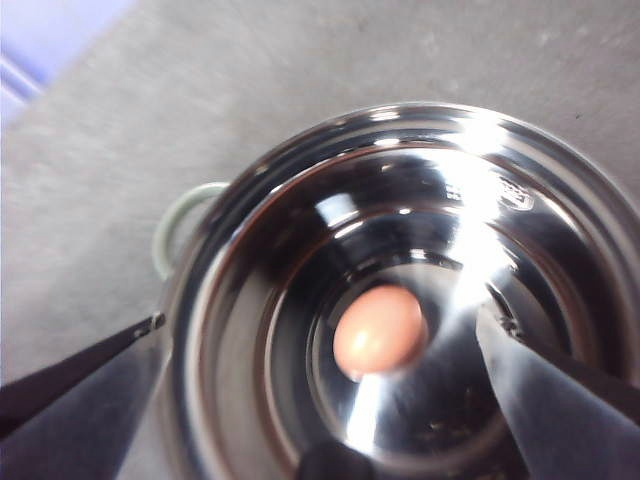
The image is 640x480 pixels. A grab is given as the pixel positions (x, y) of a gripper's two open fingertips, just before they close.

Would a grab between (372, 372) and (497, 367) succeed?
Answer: No

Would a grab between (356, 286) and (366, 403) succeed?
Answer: Yes

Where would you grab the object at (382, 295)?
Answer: [[329, 376], [434, 299]]

